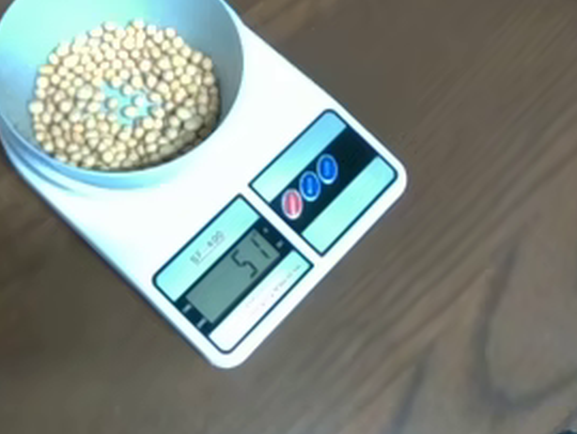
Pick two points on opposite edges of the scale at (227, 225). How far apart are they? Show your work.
Physical size ≈ 15.2 cm
Edge pixels: (79, 233), (262, 42)
Size in the image = sqrt((262 - 79)^2 + (233 - 42)^2) = 265 px
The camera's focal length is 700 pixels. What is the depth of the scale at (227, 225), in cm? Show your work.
Depth = focal length * physical size / size in the image = 700 * 15.2 / 265 = 40.2 cm
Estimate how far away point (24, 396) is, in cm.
35.2
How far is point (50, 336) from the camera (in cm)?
36.3
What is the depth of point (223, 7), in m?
0.342
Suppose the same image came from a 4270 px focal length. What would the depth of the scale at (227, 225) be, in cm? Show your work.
Depth = focal length * physical size / size in the image = 4270 * 15.2 / 265 = 244.9 cm
